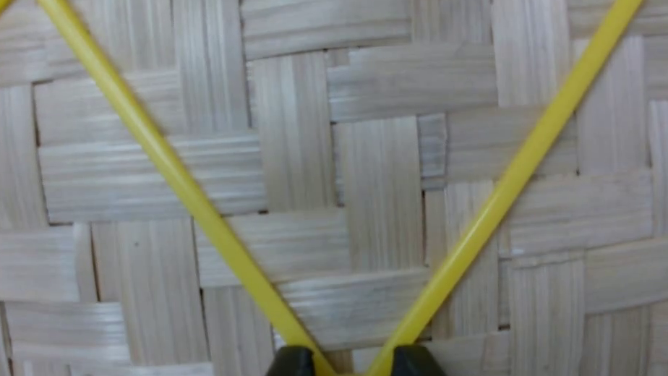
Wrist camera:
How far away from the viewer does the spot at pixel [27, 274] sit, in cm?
About 12.8 cm
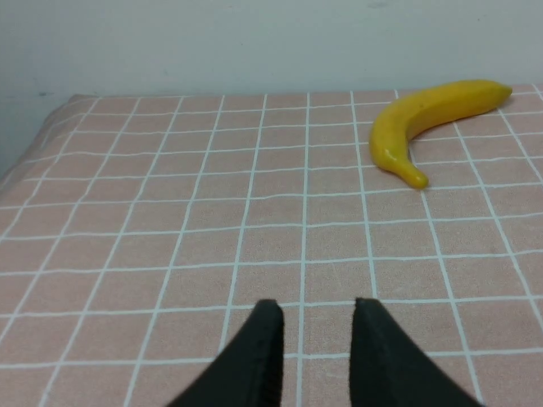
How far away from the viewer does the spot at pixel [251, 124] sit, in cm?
About 50.1 cm
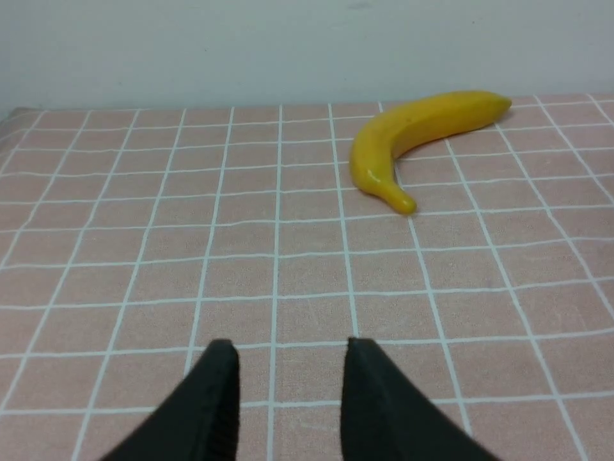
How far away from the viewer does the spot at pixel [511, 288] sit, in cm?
About 34.5 cm
